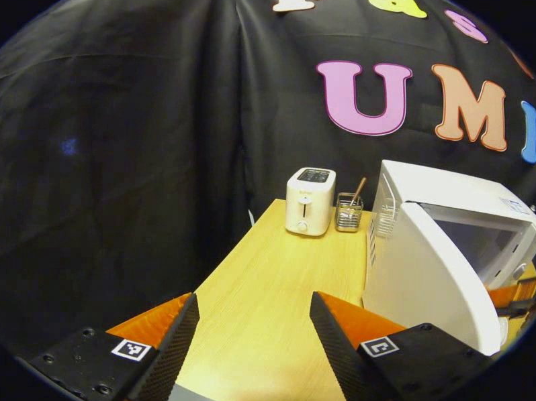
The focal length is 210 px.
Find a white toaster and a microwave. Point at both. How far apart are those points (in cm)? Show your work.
White toaster: at (311, 183), depth ≈ 54.9 cm
Microwave: at (422, 223), depth ≈ 20.4 cm
Gap across the image ≈ 10.4 cm
Depth gap = 54.9 - 20.4 = 34.5 cm
Distance = √(gap across the image² + depth gap²) = √(10.4² + 34.5²) = 36.0 cm
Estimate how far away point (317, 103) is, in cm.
65.5
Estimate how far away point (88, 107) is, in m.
0.28
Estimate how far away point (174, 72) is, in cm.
44.2
